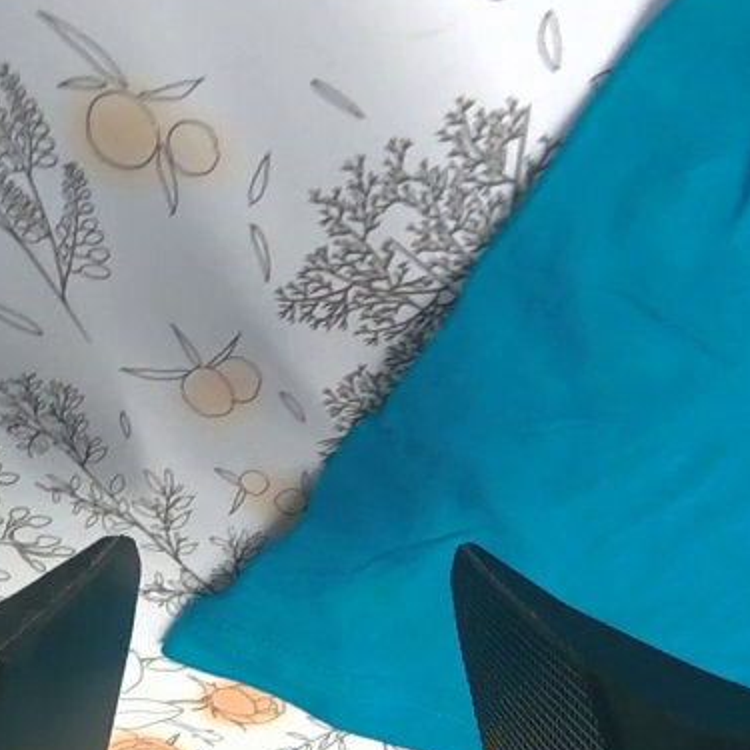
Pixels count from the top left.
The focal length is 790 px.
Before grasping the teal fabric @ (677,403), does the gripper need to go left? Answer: No.
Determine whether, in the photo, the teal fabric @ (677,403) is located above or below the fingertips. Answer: Above.
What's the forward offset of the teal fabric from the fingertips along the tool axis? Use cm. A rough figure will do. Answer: 2 centimeters.
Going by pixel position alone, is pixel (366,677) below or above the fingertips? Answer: Below.
